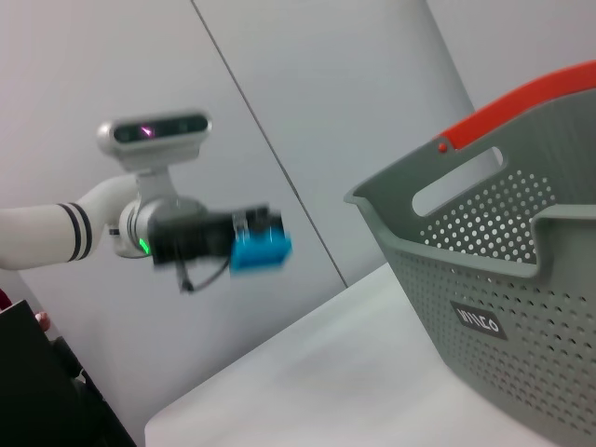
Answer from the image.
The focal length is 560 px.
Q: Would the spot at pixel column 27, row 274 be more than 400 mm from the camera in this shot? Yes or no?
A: yes
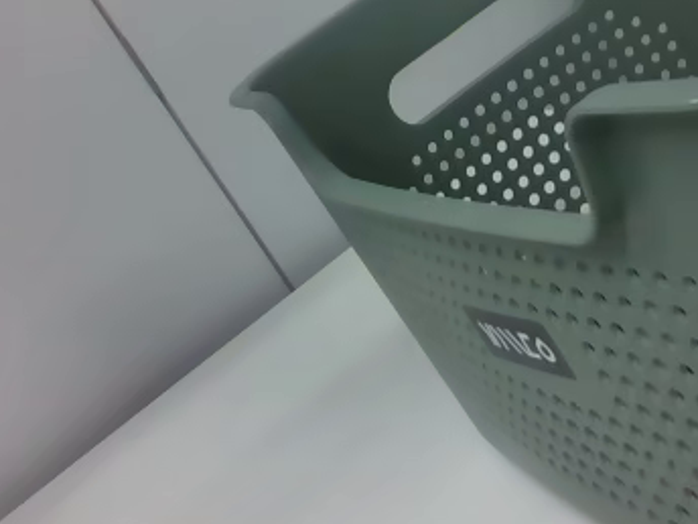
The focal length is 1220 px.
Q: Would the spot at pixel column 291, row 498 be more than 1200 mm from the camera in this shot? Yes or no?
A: no
